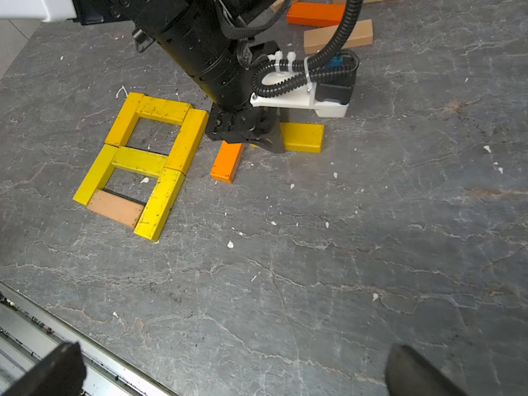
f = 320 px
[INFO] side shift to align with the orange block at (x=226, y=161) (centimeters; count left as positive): 1.9
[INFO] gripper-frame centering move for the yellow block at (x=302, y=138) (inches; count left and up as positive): -2.9, -1.7
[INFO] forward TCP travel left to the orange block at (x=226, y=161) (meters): 0.306
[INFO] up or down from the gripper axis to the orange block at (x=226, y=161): down
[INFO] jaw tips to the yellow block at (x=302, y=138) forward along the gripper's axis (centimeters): 30.0
